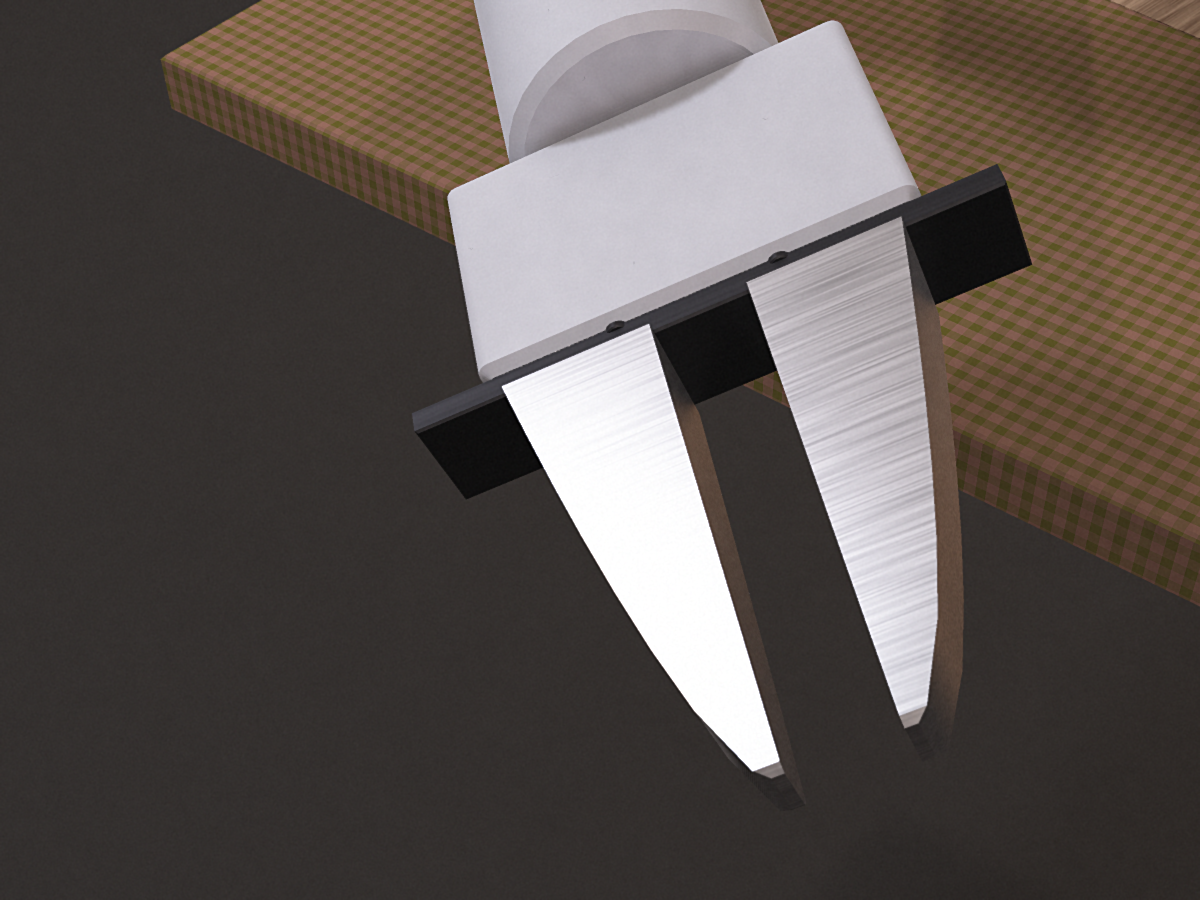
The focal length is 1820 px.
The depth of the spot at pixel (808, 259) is 13.4 inches.
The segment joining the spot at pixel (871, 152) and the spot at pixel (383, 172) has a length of 16.6 inches.
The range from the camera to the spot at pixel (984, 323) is 25.8 inches.
